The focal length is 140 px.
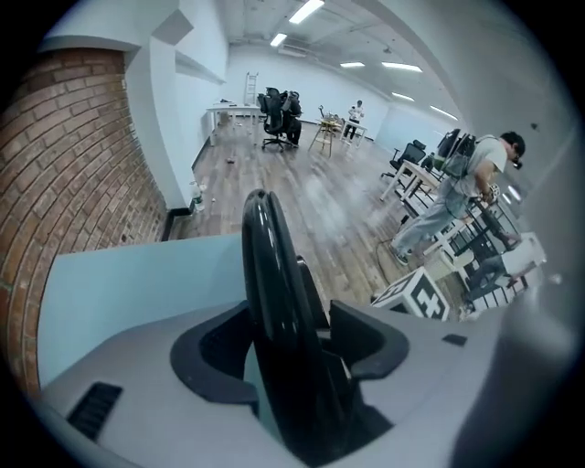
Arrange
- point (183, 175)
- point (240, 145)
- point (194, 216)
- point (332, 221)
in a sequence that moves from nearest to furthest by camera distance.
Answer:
point (183, 175) → point (194, 216) → point (332, 221) → point (240, 145)

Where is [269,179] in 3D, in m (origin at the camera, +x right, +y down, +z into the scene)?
(-0.310, -0.767, 1.843)

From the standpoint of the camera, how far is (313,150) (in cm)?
302.3

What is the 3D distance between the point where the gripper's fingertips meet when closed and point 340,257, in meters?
1.254

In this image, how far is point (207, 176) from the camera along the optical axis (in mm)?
1689

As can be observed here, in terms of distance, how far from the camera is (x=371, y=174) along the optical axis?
9.316ft

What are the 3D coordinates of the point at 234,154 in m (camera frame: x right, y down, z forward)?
(-1.047, -1.482, 2.233)

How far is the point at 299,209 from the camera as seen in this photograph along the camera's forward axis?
156.0 cm

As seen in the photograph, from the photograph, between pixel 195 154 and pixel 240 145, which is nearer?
pixel 195 154

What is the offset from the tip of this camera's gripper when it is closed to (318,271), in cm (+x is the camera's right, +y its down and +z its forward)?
(22.0, 26.3, 102.0)

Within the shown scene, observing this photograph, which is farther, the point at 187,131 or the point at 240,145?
the point at 240,145

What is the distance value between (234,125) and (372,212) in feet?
15.393

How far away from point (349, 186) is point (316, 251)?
1563 mm

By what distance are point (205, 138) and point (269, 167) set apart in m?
1.734

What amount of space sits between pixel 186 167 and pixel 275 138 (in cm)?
254.4

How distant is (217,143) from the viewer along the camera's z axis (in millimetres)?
2528

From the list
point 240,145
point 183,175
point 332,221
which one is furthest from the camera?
point 240,145

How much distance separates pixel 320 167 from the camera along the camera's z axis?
7.918 feet

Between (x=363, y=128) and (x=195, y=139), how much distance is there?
17.164 ft

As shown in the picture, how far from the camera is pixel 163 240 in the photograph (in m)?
0.948

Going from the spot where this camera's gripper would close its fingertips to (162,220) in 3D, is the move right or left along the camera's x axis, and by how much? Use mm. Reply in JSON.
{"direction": "left", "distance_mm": 1179}

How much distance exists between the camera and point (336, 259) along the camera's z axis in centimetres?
124.5

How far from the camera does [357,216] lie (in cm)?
172.1

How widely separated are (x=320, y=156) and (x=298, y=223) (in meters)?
2.195

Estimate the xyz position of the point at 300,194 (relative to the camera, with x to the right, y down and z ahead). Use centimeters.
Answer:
(11.5, -52.4, 175.8)

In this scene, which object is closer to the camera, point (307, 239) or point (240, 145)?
point (307, 239)

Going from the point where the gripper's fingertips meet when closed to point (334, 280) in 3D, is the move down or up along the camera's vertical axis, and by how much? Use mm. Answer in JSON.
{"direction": "down", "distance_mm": 333}
